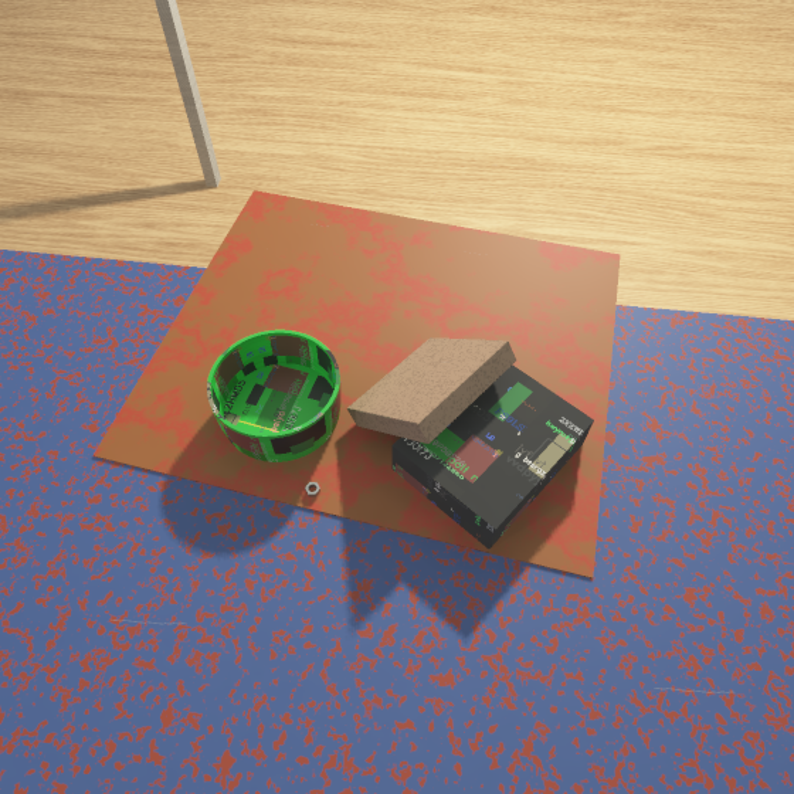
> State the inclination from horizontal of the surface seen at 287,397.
0°
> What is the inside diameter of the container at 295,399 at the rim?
9.4 cm
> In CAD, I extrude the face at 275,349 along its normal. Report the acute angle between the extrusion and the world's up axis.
87°
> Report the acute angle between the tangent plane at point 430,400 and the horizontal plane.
36°
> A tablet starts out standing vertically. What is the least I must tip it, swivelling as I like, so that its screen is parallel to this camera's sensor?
55°
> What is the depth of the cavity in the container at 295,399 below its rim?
3.7 cm
